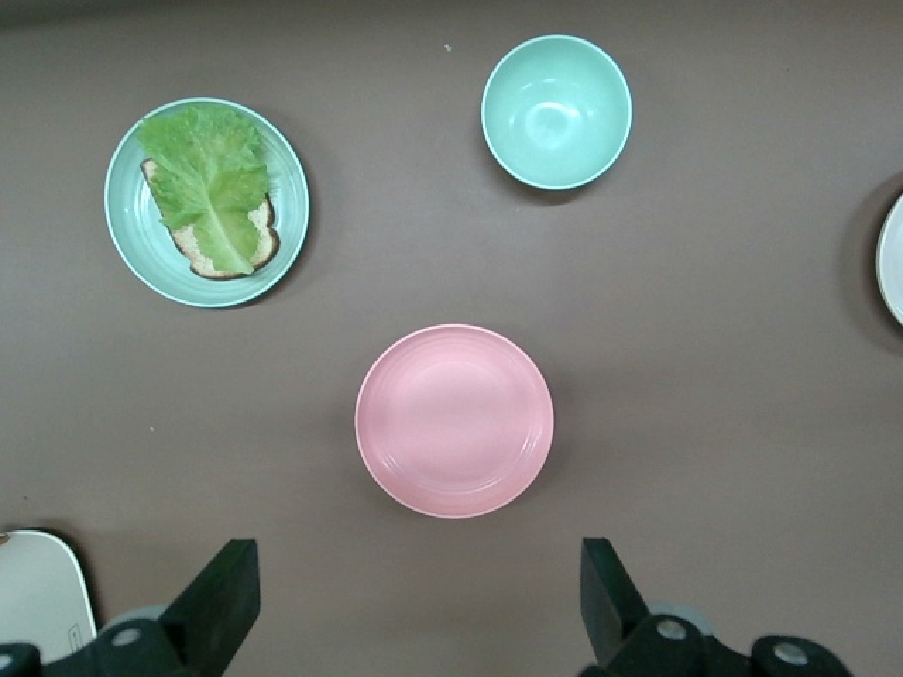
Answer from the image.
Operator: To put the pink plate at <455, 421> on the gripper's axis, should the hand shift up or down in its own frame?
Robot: Down.
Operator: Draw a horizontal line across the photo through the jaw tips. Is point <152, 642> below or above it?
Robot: Below.
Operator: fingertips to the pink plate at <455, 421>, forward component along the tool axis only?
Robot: 0.398 m.
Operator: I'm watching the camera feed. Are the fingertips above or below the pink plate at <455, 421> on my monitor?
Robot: Below.
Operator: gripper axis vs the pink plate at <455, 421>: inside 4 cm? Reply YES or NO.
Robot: NO.
